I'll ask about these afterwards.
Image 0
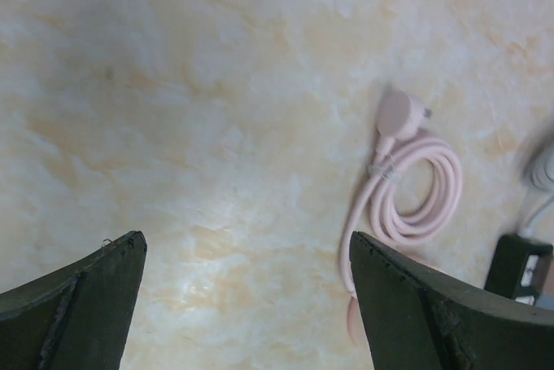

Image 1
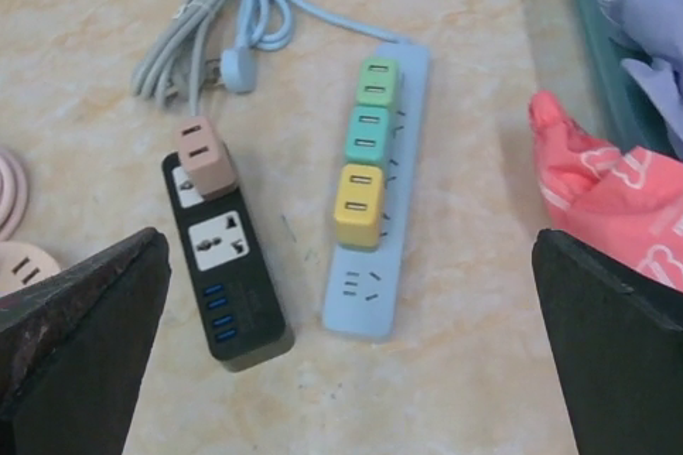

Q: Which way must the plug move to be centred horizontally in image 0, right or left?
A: Left
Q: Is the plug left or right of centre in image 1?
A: Left
